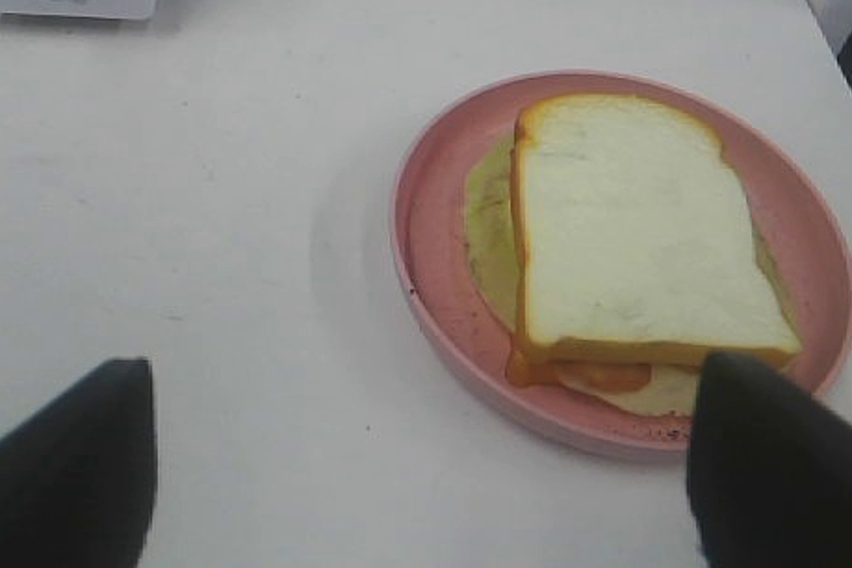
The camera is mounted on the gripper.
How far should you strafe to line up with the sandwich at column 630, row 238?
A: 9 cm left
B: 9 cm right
B: 9 cm right
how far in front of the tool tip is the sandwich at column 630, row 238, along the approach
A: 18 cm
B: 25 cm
B: 25 cm
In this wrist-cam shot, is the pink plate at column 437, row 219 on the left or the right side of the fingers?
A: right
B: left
A: right
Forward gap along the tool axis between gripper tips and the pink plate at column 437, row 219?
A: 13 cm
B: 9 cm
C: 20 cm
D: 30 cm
D: 30 cm
